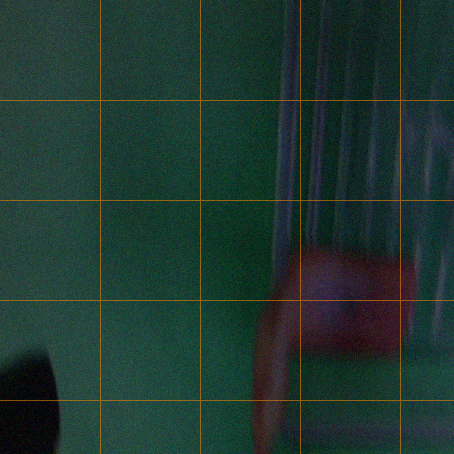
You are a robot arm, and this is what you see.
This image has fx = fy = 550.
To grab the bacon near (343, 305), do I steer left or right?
Right

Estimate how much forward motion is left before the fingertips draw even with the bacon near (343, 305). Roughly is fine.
10 cm

